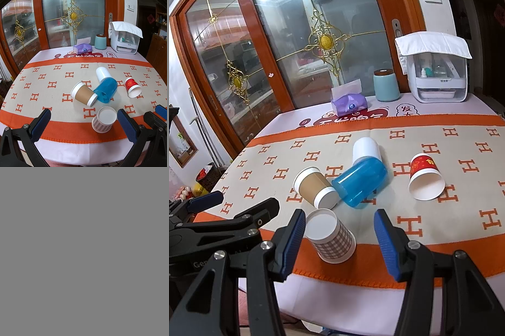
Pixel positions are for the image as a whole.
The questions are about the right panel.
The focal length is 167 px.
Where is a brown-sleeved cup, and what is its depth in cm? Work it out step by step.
Pixel: (315, 185)
Edges: (299, 173), (333, 207)
Span in the image = sqrt((333 - 299)**2 + (207 - 173)**2) = 48 px
Physical span ~ 10.3 cm
Depth = focal length * physical span / span in the image = 167 * 10.3 / 48 = 35.8 cm
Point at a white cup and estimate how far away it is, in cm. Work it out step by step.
Pixel: (366, 148)
Edges: (352, 151), (379, 148)
Span in the image = sqrt((379 - 352)**2 + (151 - 148)**2) = 27 px
Physical span ~ 6.6 cm
Depth = focal length * physical span / span in the image = 167 * 6.6 / 27 = 40.8 cm
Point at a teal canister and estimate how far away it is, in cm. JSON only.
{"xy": [386, 85], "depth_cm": 62.9}
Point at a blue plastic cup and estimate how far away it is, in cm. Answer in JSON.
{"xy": [360, 181], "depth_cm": 31.7}
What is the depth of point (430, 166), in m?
0.28
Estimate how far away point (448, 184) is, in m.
0.30
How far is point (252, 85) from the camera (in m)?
0.97
